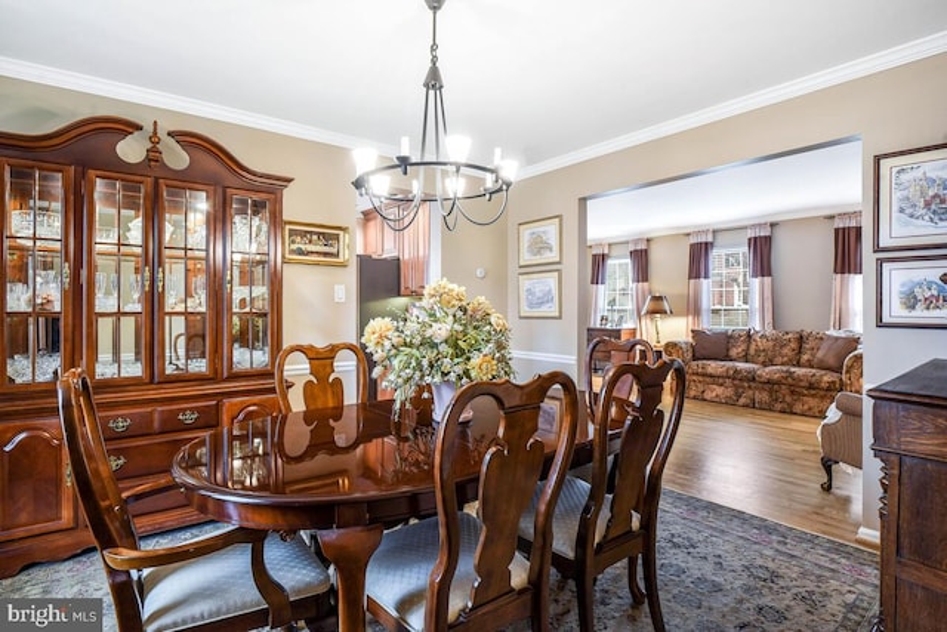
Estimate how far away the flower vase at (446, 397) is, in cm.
192.8
